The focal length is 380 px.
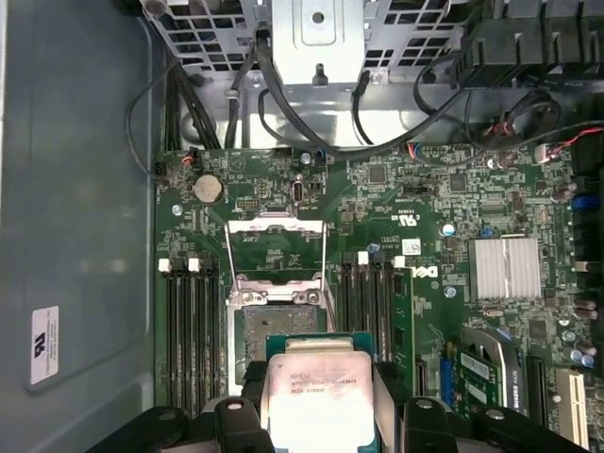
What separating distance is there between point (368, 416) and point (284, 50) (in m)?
0.18

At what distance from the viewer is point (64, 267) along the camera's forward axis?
17.2 cm

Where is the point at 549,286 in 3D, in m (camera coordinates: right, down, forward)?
(0.178, 0.040, 0.264)

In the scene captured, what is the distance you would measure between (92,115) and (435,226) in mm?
227

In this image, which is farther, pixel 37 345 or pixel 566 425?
pixel 566 425

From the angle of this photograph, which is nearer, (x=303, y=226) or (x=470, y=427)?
(x=470, y=427)

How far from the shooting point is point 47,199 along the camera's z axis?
161 millimetres

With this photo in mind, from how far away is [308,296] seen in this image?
0.854 feet

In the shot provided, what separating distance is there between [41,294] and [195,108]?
178mm

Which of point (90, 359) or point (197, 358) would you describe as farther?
point (197, 358)

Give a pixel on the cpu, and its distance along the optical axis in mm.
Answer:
(320, 401), 149 mm

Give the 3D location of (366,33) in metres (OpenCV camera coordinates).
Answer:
(0.043, -0.127, 0.240)

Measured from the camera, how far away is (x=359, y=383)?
151 mm

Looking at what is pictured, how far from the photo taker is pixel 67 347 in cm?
17.4

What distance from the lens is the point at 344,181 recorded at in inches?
10.72

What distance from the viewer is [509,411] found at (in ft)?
0.35

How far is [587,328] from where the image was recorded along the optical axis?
261 mm

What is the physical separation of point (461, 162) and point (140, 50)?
24.0cm
